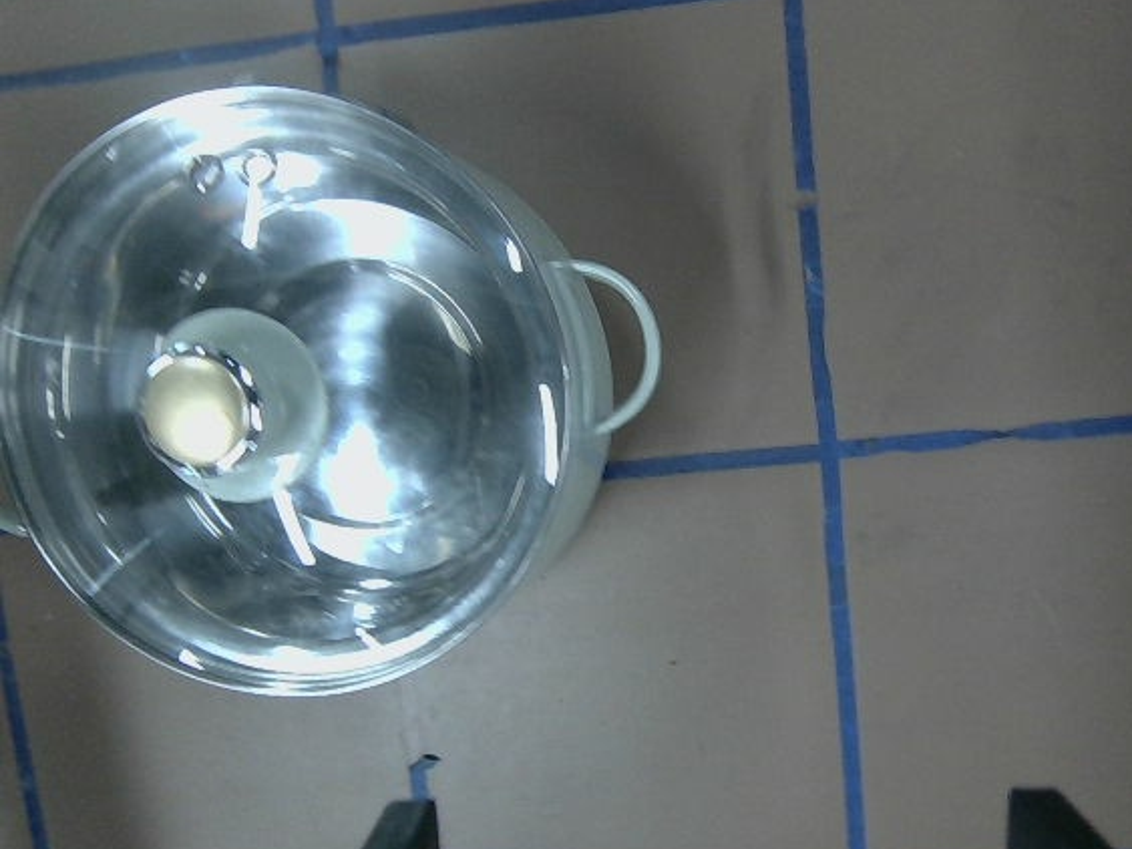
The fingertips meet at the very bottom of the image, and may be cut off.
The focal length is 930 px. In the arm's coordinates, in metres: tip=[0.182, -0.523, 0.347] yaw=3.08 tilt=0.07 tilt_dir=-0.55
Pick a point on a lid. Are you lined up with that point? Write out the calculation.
Lid: at (284, 397)
Where the gripper would land: (711, 545)
Error right in the picture ~ -0.150 m
Error up in the picture ~ 0.078 m
Picture right, in the arm's axes = (cos(yaw), sin(yaw)) = (cos(3.08), sin(3.08)) = (-0.998, 0.062)
Picture up, in the arm's axes = (-sin(yaw), cos(yaw)) = (-0.062, -0.998)
Move = error right * picture right + error up * picture up = -0.150 * (-0.998, 0.062) + 0.078 * (-0.062, -0.998) = (0.145, -0.087) m
Goal = tip + move = (0.182, -0.523) + (0.145, -0.087) = (0.327, -0.610) m
Distance to move = sqrt(0.145**2 + (-0.087)**2) = 0.169 m
Lined up (within 0.02 m)? 0.169 >= 0.02, so no
